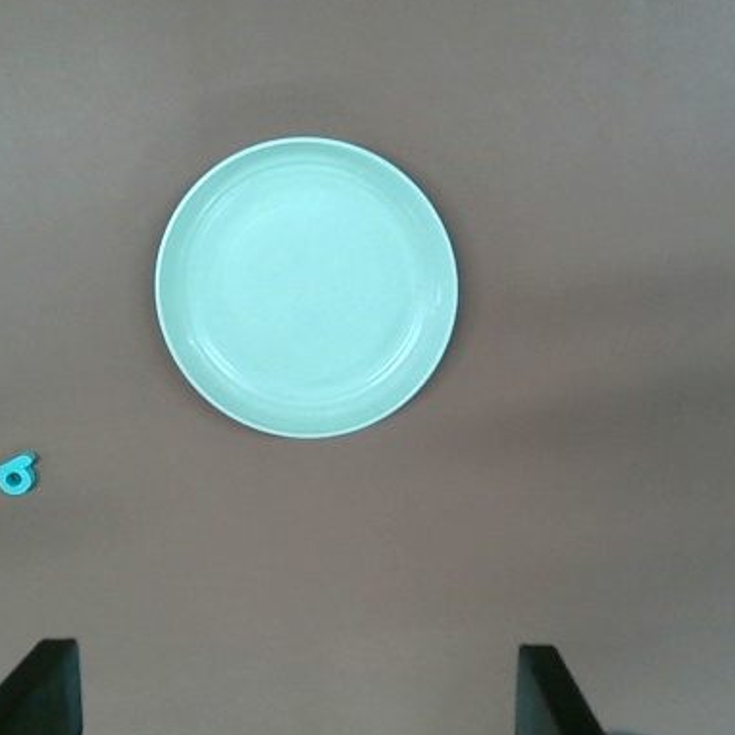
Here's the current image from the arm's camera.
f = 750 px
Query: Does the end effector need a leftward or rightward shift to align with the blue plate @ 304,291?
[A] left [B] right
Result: A
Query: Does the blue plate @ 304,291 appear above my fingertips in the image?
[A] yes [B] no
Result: A
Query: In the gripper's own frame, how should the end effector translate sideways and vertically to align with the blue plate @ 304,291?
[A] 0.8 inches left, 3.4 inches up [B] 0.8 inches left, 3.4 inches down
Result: A
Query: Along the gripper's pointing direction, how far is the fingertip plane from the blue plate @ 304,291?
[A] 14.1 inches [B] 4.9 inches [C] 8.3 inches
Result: A
